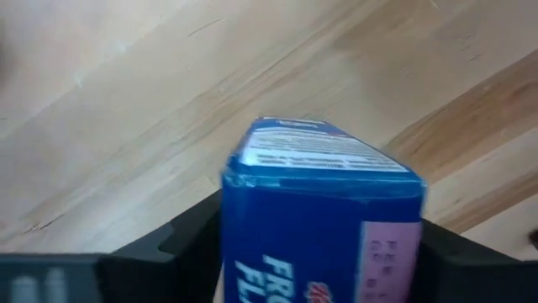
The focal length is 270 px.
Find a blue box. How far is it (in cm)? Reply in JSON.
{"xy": [324, 199], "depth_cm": 5.7}
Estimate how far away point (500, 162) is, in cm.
18.3
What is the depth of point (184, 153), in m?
0.181
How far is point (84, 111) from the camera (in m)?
0.174
